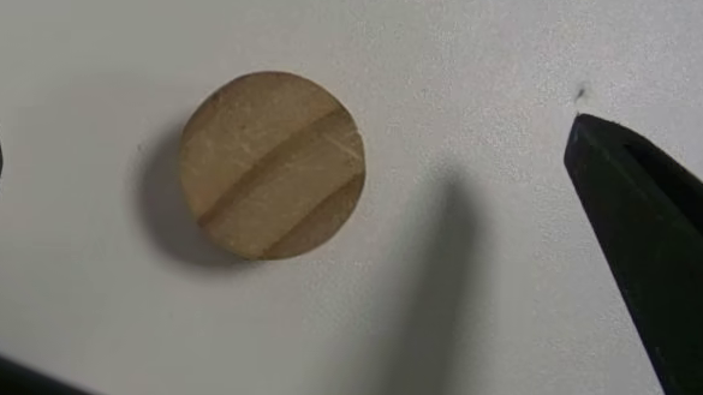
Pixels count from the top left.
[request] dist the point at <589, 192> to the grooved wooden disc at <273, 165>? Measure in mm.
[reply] approx. 49 mm
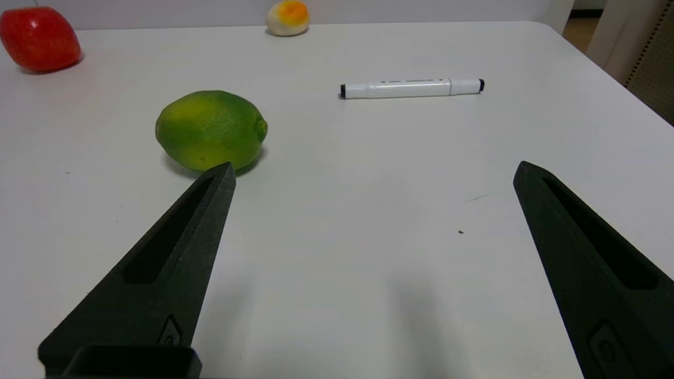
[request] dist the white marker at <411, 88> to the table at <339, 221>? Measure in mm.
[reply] approx. 197 mm
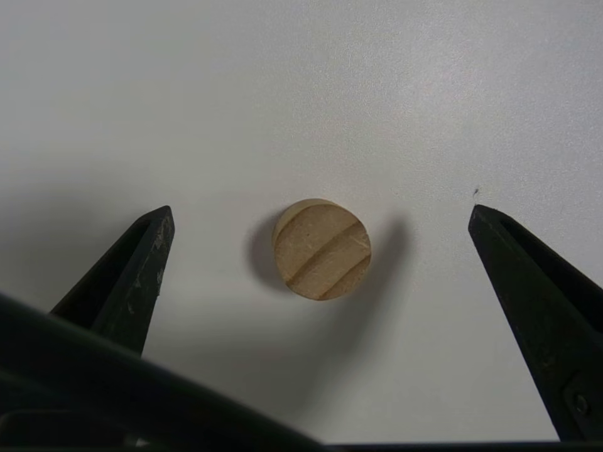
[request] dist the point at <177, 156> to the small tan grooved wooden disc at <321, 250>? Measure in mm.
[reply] approx. 62 mm
